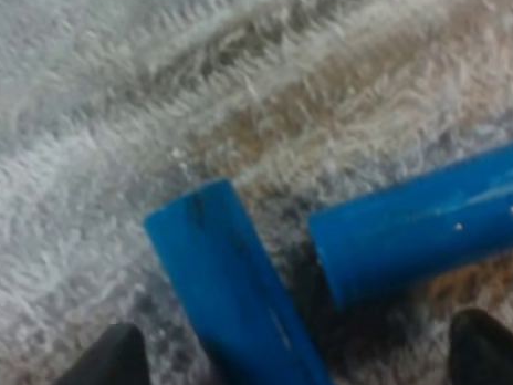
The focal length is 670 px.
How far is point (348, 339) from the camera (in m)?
0.130
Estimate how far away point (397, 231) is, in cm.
11.8
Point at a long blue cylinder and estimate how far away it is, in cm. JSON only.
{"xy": [458, 218], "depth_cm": 11.8}
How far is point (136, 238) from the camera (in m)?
0.132
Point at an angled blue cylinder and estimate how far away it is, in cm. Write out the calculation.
Position in the image: (236, 301)
Opposite edges: (198, 336), (287, 292)
Size in the image = sqrt((287 - 198)^2 + (336 - 292)^2) = 99 px
True size ≈ 1.8 cm
Distance from the camera = focal length * true size / size in the image = 670 * 1.8 / 99 = 12.2 cm
